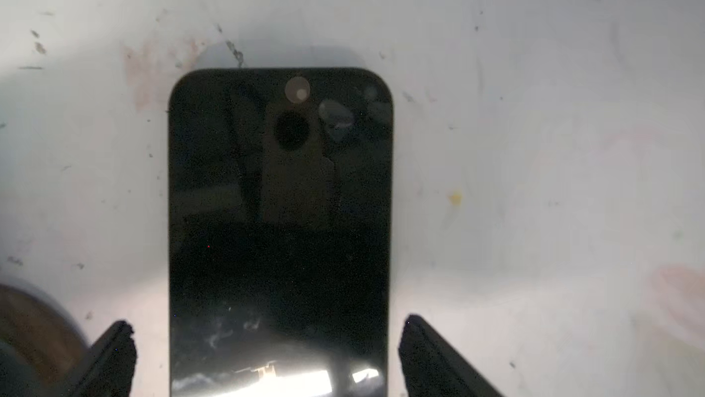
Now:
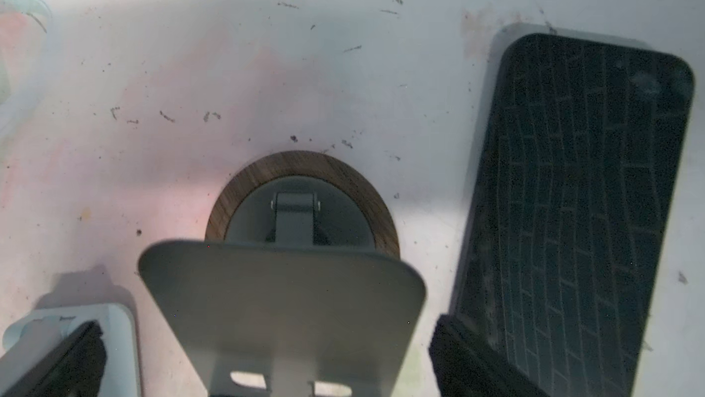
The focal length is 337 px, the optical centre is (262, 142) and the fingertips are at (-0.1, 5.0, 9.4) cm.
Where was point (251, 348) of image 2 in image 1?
out of view
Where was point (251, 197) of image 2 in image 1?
out of view
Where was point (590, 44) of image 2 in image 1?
[263, 72]
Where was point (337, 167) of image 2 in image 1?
out of view
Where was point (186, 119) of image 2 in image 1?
out of view
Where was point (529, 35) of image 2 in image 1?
[187, 74]
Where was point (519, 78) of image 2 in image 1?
[188, 134]
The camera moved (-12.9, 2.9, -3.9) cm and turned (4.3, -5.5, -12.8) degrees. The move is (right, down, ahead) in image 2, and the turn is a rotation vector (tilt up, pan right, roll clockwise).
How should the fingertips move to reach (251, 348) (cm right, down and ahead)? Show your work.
In image 1: out of view, so can't triangulate
Depth by eye ≈ 9.7 cm
Right of the camera ≈ -0.3 cm
Down from the camera ≈ 5.5 cm
Offset = (right, down, depth) - fingertips = (-0.3, 5.5, 9.7) - (-0.1, 5.0, 9.4) = (-0.2, 0.5, 0.3) cm
Would the fingertips close on that exact spot? yes
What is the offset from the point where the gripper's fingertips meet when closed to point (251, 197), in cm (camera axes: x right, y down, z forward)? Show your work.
In image 1: out of view, so can't triangulate
Depth by eye ≈ 16.4 cm
Right of the camera ≈ -0.5 cm
Down from the camera ≈ 2.5 cm
Offset = (right, down, depth) - fingertips = (-0.5, 2.5, 16.4) - (-0.1, 5.0, 9.4) = (-0.4, -2.5, 7.0) cm
Would the fingertips close on that exact spot? no
